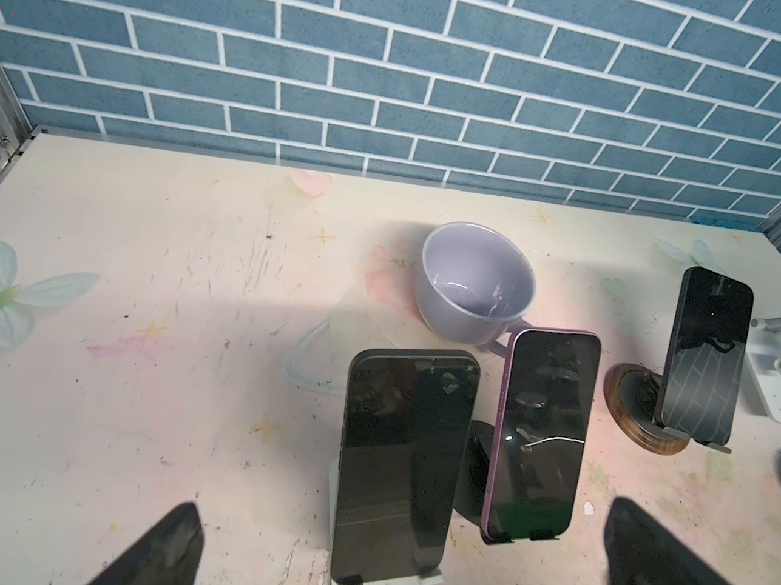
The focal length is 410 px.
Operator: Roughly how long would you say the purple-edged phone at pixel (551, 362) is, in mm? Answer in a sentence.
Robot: That's around 145 mm.
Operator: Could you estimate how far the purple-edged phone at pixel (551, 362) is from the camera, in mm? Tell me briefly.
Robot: Estimated at 283 mm.
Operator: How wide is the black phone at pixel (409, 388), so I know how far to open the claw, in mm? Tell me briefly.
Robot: Close to 71 mm.
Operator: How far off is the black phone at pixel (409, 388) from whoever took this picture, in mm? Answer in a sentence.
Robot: It's roughly 214 mm from the lens.
